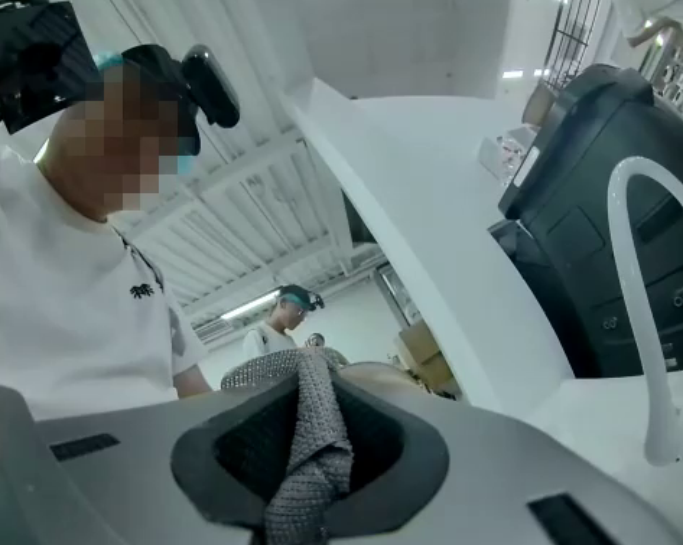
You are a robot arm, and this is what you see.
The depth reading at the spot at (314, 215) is 277 cm.
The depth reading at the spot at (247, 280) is 316 cm.
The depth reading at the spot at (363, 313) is 358 cm.
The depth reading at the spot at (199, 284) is 286 cm.
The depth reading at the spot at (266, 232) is 263 cm.
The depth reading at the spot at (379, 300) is 359 cm.
